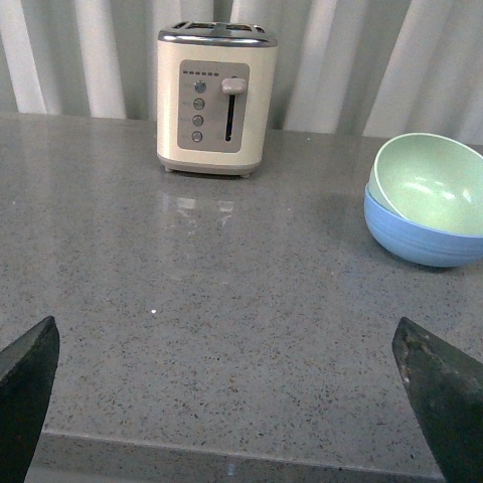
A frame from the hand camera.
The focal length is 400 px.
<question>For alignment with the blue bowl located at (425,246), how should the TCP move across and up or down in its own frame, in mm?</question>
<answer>To center the blue bowl located at (425,246) on the tool axis, the gripper moves 211 mm right and 111 mm down.</answer>
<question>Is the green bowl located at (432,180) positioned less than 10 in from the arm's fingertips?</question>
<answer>No.</answer>
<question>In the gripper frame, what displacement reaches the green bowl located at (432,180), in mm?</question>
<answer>Move 266 mm right, 87 mm down and 342 mm forward.</answer>
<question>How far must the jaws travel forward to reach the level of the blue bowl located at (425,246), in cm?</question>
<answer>23.7 cm from the fingertips.</answer>
